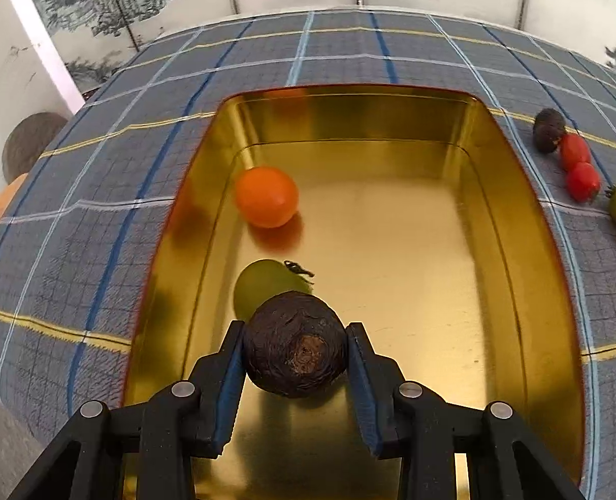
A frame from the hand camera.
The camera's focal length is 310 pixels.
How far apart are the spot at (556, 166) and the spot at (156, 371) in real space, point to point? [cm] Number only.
31.3
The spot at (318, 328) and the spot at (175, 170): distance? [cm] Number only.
18.7
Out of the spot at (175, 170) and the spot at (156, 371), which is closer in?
spot at (156, 371)
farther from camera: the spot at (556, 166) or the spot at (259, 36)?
spot at (259, 36)
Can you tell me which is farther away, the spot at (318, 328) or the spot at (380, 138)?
spot at (380, 138)
